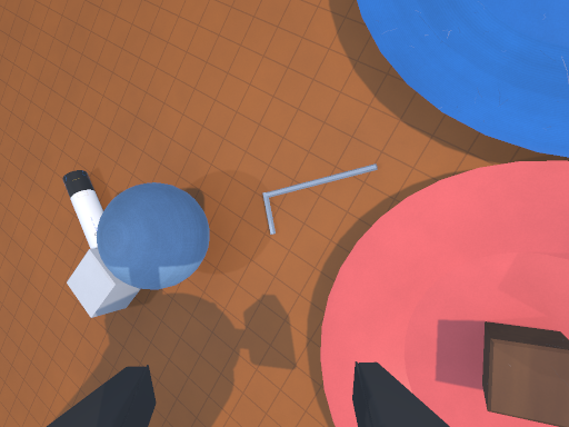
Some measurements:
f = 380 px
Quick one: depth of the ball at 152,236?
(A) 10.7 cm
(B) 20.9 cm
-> B
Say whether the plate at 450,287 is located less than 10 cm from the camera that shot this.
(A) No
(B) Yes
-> A
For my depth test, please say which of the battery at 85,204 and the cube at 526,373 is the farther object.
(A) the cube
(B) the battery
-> B
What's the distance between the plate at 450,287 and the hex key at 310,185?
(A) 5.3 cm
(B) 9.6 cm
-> B
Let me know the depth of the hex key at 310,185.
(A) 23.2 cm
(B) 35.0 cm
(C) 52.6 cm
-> A
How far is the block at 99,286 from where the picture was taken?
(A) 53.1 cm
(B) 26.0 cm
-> B
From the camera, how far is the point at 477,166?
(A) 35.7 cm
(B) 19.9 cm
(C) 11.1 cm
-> B
